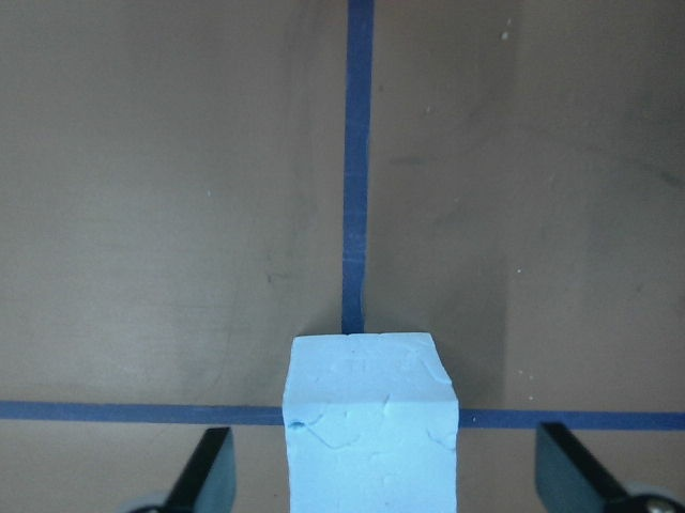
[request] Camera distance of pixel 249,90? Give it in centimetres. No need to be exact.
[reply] 20
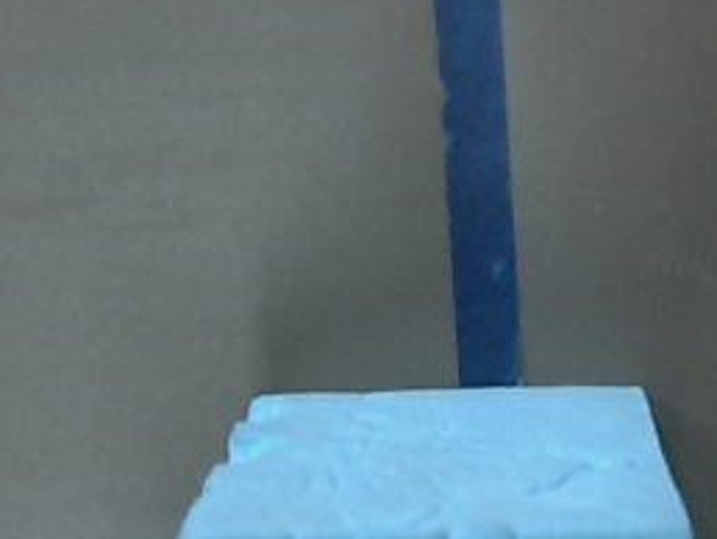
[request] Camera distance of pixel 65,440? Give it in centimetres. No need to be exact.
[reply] 21
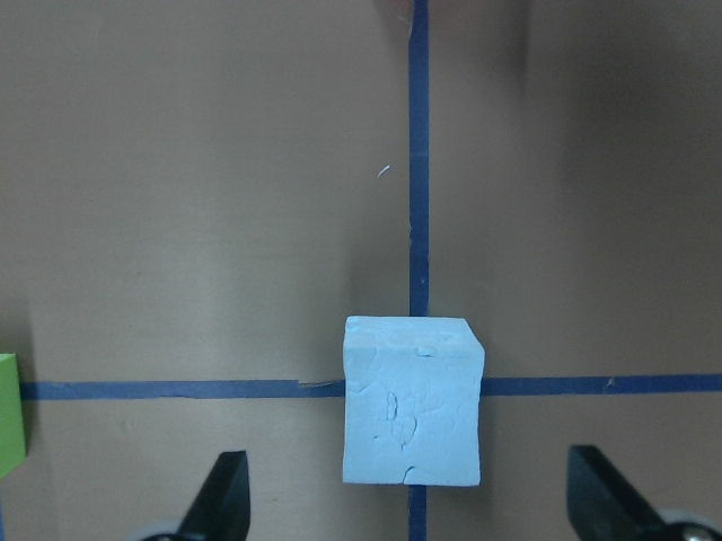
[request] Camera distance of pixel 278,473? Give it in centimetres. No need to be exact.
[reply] 29
